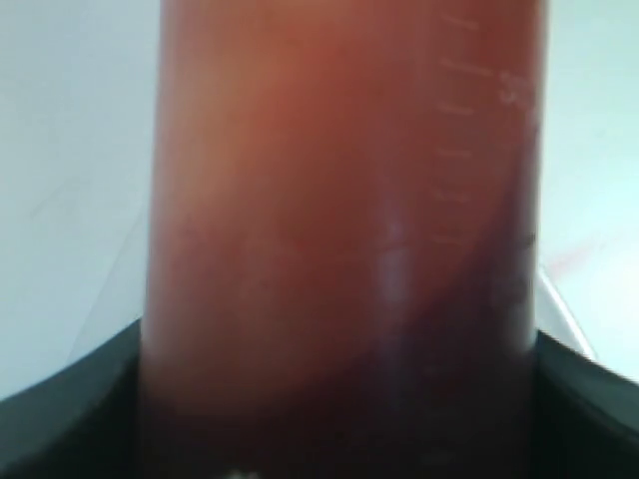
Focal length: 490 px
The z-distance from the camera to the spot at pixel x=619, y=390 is 8.1 centimeters.
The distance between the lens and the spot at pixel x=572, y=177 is 37.3 centimeters.
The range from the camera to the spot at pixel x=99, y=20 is 43.5 centimeters.
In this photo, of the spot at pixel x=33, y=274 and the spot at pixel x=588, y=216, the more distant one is the spot at pixel x=33, y=274.
